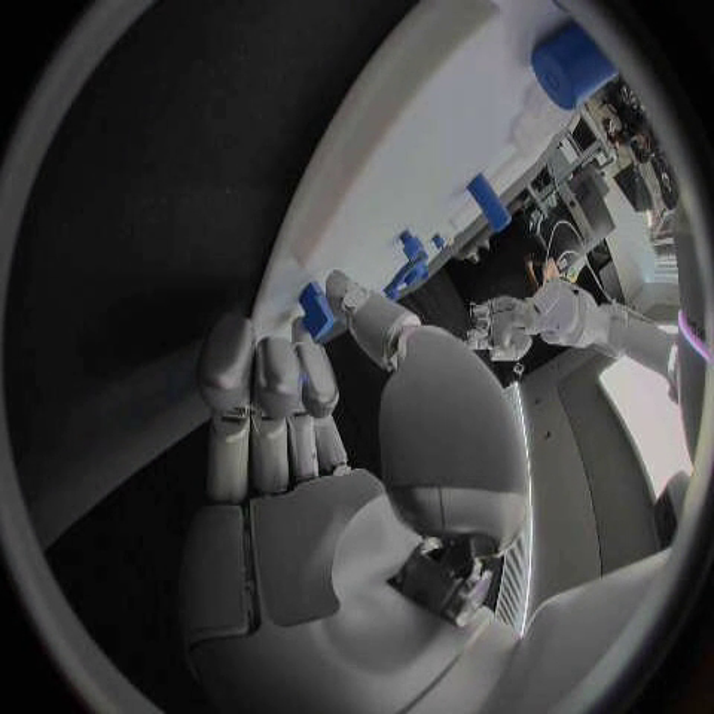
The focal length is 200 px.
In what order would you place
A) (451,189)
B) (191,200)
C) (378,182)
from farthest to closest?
(451,189) → (378,182) → (191,200)

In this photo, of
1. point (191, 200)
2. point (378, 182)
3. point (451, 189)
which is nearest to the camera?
point (191, 200)

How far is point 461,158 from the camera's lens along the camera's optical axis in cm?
7.6

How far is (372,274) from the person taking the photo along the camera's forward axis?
191 mm

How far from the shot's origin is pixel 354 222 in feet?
0.25

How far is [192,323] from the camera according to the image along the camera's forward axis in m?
0.08

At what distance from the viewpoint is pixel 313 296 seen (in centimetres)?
12.3

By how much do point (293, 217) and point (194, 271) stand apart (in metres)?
0.04

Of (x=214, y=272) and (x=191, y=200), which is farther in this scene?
(x=214, y=272)

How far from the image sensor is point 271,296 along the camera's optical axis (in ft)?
0.35

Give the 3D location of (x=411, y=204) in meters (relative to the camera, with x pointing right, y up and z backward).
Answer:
(0.033, 0.066, -0.094)

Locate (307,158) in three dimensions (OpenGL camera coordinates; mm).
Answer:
(-16, 59, -60)

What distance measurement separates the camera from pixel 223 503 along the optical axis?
0.07 metres

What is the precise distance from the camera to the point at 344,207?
64mm

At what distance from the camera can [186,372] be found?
0.11 m

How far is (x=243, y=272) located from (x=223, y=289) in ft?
0.04

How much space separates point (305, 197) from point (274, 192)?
0.041 ft

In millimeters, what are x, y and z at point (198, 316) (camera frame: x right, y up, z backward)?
(-76, 16, -83)

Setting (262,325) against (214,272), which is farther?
(262,325)

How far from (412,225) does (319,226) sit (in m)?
0.08

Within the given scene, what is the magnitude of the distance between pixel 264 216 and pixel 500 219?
0.15 meters

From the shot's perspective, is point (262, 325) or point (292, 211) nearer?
point (292, 211)

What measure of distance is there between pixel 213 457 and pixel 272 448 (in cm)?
2.8
